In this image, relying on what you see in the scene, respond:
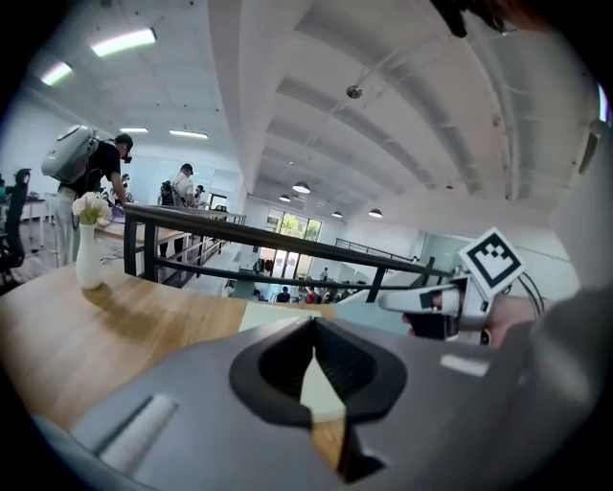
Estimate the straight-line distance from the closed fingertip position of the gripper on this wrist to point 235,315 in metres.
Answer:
0.436

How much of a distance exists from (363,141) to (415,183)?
8.886 feet

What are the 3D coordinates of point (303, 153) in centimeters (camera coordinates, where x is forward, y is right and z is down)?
(430.7, -25.3, -304.4)

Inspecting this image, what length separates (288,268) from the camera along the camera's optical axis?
305.10 inches

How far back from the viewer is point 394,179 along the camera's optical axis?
15.267 feet

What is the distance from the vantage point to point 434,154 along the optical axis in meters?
2.586

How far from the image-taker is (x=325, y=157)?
4303 mm

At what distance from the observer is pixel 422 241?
18.038ft

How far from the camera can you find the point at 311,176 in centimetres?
568.5

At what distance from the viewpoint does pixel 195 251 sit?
1622 mm

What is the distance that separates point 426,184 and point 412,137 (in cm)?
252.9

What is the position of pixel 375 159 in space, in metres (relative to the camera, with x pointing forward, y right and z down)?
(3.807, 1.974, -2.628)

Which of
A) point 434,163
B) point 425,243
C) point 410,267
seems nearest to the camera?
point 410,267

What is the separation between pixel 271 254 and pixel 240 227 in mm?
6945

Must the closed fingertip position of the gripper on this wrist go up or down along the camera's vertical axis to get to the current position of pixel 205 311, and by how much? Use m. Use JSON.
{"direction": "down", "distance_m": 0.155}

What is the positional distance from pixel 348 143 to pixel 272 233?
13.365 ft

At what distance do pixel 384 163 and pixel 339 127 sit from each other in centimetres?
190.5

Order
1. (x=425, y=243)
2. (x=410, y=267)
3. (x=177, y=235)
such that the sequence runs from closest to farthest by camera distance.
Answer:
(x=177, y=235)
(x=410, y=267)
(x=425, y=243)

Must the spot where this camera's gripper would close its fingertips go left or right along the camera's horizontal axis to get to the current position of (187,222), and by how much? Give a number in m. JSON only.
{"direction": "left", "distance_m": 0.528}

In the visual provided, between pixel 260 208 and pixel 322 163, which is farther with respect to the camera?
pixel 260 208

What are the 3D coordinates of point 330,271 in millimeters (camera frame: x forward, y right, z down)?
(7890, 1111, 1427)

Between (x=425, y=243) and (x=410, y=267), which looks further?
(x=425, y=243)

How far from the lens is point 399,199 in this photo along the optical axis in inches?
207.24

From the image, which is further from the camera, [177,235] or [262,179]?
[262,179]

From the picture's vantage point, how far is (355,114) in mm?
2352

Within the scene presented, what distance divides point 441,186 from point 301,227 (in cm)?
613.3

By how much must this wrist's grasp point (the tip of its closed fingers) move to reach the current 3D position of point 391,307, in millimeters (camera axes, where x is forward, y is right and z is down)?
(67, 103, 31)
